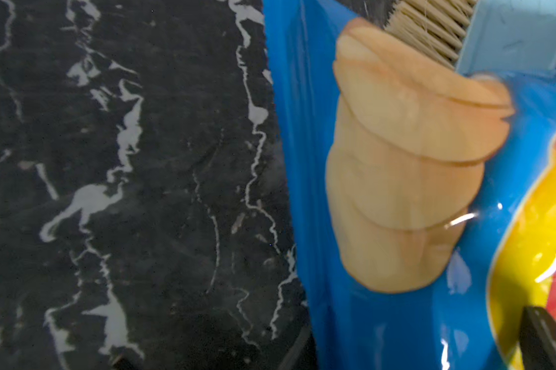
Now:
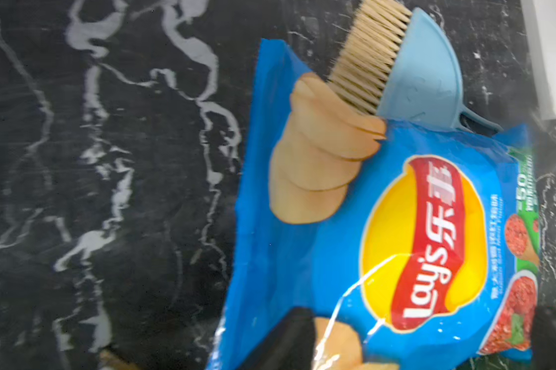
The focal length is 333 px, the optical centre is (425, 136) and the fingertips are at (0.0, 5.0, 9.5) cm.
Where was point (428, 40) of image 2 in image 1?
out of view
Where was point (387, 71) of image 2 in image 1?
out of view
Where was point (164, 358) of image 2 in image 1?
[203, 360]
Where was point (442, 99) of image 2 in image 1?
[543, 24]
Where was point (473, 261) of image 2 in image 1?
out of view
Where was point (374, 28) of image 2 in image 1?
out of view
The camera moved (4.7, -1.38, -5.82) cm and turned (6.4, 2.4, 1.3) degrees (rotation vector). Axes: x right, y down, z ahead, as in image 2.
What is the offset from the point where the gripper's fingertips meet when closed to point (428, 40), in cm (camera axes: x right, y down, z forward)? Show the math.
In image 1: out of view, so can't triangulate
Estimated depth ≈ 26.5 cm
Right of the camera ≈ 0.2 cm
Down from the camera ≈ -7.2 cm
From the fingertips = (right, down, depth) − fingertips = (0.2, -7.2, 26.5) − (0.0, 5.0, 9.5) = (0.2, -12.2, 17.0) cm
Between the fingers? no
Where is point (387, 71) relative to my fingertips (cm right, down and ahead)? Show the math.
In image 1: out of view, so can't triangulate
Estimated depth ≈ 24.4 cm
Right of the camera ≈ -2.8 cm
Down from the camera ≈ -4.5 cm
From the fingertips = (right, down, depth) − fingertips = (-2.8, -4.5, 24.4) − (0.0, 5.0, 9.5) = (-2.8, -9.5, 14.9) cm
Between the fingers? no
